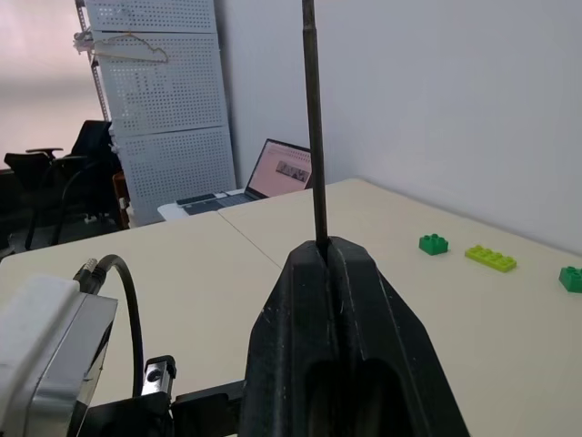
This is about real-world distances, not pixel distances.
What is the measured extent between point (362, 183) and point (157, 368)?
0.797m

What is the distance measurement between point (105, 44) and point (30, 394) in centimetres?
148.6

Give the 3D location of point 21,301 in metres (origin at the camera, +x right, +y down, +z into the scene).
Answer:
(-0.077, 0.024, 0.101)

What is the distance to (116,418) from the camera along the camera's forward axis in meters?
0.140

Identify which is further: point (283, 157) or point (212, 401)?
point (283, 157)

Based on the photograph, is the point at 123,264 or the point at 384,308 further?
the point at 123,264

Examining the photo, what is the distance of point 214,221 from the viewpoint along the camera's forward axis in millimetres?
737

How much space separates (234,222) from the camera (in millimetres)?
727

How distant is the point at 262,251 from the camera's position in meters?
0.605

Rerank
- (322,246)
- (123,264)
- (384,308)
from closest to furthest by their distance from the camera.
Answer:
1. (384,308)
2. (322,246)
3. (123,264)

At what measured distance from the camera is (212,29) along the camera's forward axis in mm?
1391

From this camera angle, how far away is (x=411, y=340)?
2.46 inches

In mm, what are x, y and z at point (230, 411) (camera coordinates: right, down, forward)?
(-27, 89, 164)

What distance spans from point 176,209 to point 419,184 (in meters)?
0.785

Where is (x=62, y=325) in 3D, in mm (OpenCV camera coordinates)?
(-65, 31, 102)

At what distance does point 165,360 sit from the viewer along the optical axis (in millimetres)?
179

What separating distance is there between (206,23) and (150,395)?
1.510 metres

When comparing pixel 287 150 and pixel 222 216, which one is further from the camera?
pixel 287 150

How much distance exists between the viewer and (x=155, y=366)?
6.91 inches

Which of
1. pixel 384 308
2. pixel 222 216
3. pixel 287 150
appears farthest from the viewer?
pixel 287 150

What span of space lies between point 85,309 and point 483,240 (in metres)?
0.620

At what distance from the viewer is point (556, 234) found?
1.828 feet

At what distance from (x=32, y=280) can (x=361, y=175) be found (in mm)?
877
